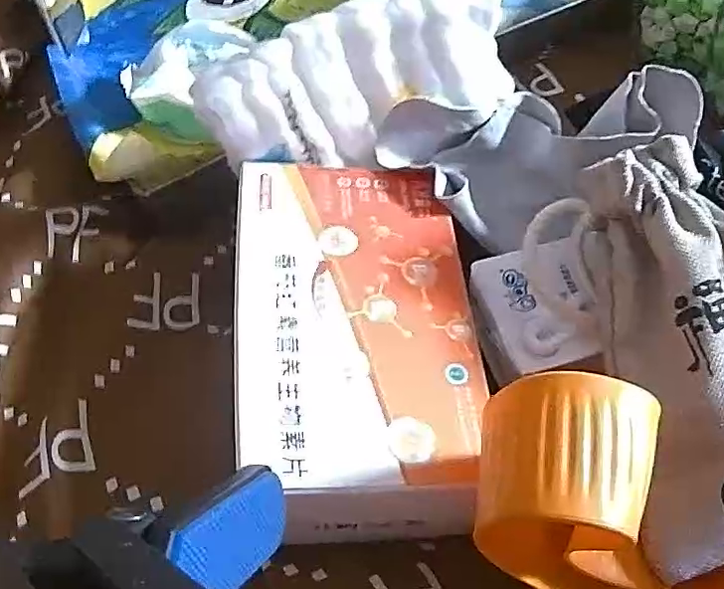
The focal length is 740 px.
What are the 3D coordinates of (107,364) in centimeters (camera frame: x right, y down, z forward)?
(-9.5, 2.5, 26.4)

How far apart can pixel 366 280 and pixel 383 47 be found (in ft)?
0.28

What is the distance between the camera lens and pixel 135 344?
0.893 ft

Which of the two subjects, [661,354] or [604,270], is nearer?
[661,354]

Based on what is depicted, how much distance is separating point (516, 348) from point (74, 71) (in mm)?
249

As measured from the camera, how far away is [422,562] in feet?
0.71

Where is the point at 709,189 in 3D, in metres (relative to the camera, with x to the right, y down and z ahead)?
(0.131, -0.041, 0.260)

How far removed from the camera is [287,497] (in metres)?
0.20

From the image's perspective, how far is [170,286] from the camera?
0.30 metres

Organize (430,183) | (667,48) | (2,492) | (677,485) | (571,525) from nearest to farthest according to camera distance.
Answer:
(571,525) → (677,485) → (2,492) → (430,183) → (667,48)

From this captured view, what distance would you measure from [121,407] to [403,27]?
0.17 m

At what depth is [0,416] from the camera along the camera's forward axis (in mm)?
243

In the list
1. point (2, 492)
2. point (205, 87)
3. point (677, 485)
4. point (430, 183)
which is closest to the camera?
point (677, 485)

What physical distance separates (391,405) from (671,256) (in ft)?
0.32

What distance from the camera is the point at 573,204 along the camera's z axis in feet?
0.82

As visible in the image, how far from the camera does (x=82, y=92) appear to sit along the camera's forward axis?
32.6cm

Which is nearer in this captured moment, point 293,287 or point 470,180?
point 293,287

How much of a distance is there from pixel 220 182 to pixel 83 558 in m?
0.24

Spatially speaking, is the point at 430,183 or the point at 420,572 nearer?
the point at 420,572

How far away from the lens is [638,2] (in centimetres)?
35.8

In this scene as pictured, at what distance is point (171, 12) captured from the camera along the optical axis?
410mm

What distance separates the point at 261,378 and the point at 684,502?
0.423ft

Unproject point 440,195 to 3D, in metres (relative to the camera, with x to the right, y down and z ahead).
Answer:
(0.028, -0.035, 0.264)
